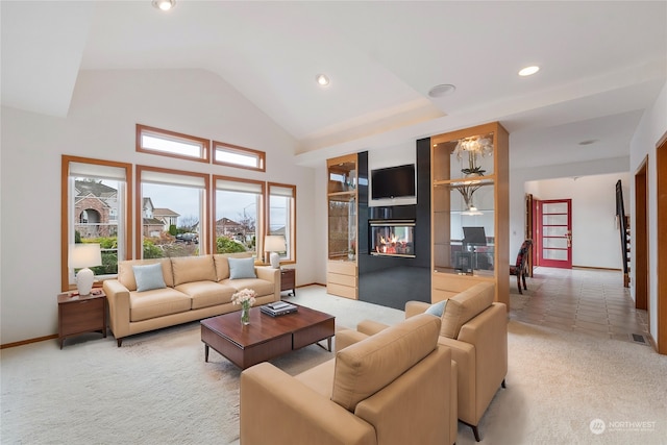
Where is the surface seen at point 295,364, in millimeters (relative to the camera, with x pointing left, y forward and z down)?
(365, 2811, 1360)

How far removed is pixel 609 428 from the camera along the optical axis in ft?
6.22

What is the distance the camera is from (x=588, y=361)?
2.80 meters

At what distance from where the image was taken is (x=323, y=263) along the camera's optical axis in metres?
6.44

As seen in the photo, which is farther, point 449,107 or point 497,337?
point 449,107

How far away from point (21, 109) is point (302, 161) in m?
3.97

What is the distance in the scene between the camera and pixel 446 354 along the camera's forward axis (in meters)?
1.55

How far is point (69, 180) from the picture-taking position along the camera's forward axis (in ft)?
12.2

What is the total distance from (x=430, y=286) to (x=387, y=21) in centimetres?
338

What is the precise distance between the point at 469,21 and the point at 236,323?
10.8 feet

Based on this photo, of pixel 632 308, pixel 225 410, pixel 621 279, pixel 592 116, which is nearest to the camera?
pixel 225 410

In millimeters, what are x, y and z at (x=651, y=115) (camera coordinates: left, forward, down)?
(-3442, 3166, -1160)

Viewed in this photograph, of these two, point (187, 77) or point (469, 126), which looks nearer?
point (469, 126)

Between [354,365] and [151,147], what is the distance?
181 inches

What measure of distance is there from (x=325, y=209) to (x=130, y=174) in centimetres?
345

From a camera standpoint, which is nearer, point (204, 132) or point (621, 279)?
point (204, 132)

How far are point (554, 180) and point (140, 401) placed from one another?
11207mm

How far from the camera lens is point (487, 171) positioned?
3863 mm

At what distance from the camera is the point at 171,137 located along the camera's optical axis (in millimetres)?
4535

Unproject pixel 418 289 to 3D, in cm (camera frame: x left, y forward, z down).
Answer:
(-129, 444, 101)

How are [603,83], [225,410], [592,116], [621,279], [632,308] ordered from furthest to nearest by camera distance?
[621,279], [632,308], [592,116], [603,83], [225,410]

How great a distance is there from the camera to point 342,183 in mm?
5703

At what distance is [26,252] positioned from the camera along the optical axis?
11.0 feet
